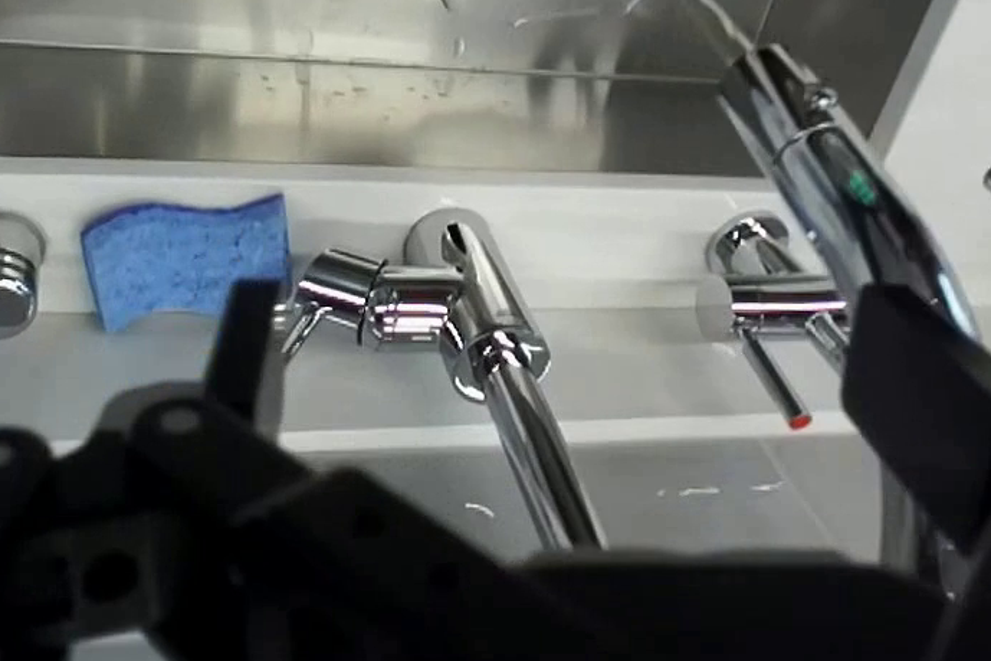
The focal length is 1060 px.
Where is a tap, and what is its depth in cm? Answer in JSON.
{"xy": [442, 300], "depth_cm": 55.0}
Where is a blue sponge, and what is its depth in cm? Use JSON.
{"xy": [173, 252], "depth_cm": 56.7}
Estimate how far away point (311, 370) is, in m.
0.587
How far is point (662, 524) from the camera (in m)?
0.552
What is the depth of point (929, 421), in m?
0.137
